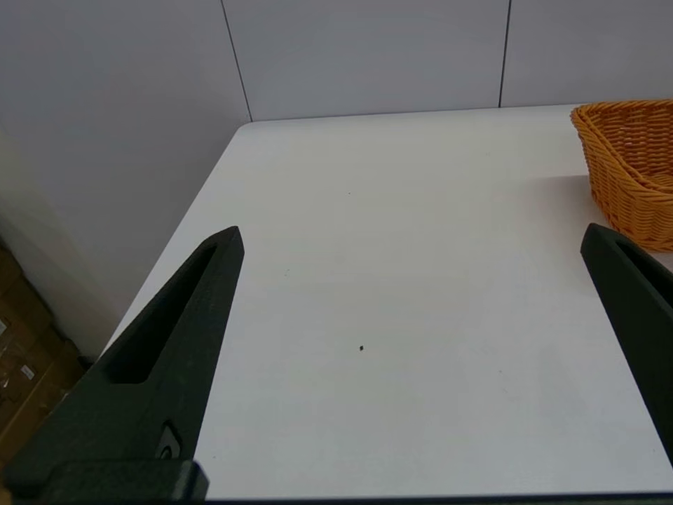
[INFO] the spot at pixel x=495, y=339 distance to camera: 0.354 metres
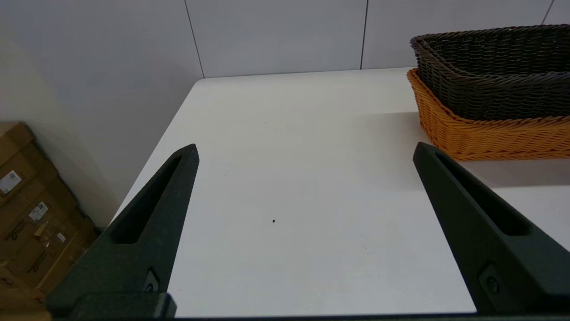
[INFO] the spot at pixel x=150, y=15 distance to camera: 0.605 metres
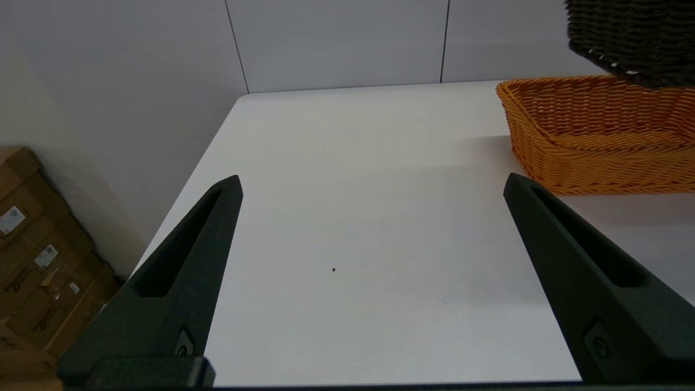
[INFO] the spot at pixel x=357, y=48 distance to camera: 0.650 metres
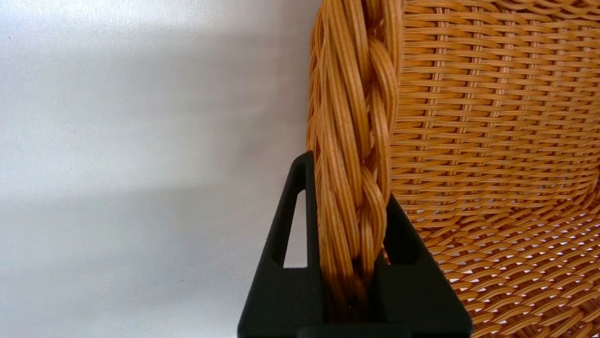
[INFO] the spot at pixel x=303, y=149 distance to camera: 0.160 metres
